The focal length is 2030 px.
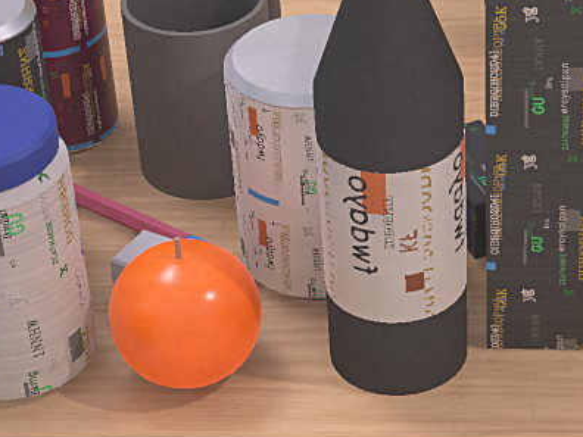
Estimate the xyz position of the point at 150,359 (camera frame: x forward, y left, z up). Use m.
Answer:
(0.844, 0.058, -0.058)

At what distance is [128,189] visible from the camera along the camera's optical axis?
39.20 inches

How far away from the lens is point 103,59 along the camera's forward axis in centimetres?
100.4

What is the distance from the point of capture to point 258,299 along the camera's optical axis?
861mm

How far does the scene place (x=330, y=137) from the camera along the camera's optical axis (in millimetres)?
797

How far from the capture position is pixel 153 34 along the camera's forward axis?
3.066ft

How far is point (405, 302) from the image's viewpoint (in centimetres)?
83.1

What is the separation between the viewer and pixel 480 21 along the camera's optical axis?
1.104 metres

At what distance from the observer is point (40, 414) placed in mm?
866

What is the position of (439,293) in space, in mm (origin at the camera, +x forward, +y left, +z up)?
(835, -61, -31)

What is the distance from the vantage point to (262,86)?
859 millimetres

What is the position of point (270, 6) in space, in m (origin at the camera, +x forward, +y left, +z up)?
(1.020, 0.011, 0.106)
